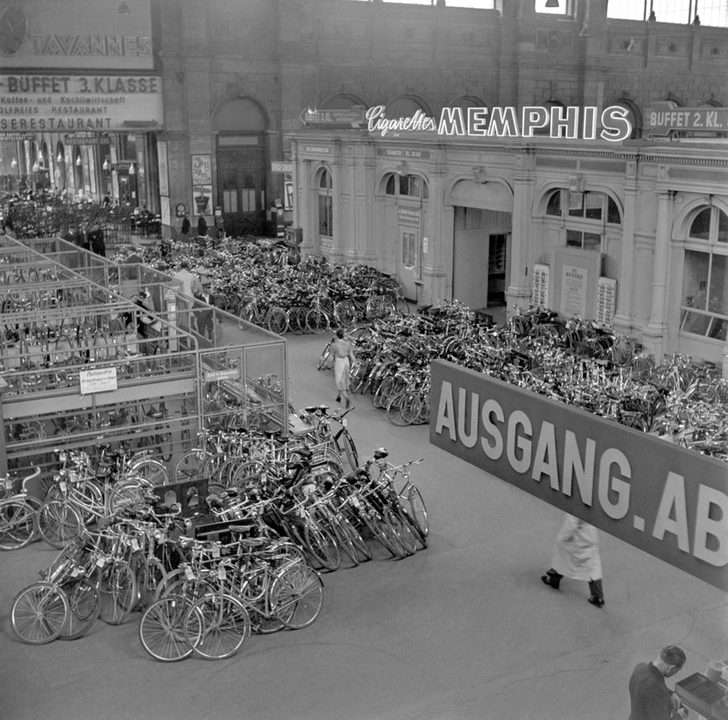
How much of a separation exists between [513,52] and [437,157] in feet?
82.2

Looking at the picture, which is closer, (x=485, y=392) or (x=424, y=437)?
(x=485, y=392)

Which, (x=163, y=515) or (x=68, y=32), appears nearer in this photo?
(x=163, y=515)

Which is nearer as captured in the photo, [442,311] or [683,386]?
[683,386]

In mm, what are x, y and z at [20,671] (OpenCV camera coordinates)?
(-3043, 2755, 8289)

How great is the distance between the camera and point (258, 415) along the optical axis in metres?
13.6

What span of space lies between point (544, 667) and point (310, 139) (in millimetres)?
23148

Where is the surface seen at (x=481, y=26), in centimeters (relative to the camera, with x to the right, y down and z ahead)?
(561, -1592, 4466)

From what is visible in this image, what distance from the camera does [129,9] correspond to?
1469 inches

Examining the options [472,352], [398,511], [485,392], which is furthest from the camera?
[472,352]

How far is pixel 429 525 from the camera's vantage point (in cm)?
1136

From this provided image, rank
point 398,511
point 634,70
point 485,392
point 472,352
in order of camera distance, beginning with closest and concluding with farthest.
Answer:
point 485,392, point 398,511, point 472,352, point 634,70

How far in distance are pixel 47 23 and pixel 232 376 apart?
28.5m

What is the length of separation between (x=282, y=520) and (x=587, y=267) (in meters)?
11.5

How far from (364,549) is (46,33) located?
31.8m

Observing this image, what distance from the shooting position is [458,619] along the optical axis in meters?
9.11

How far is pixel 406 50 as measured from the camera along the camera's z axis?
4359cm

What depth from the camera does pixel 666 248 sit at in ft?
56.2

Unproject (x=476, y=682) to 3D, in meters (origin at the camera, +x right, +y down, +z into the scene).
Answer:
(0.96, 2.74, 7.96)

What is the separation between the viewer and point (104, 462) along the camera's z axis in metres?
11.4

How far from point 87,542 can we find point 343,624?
265 centimetres

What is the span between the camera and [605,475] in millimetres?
2611

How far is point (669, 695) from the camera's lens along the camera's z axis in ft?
19.5
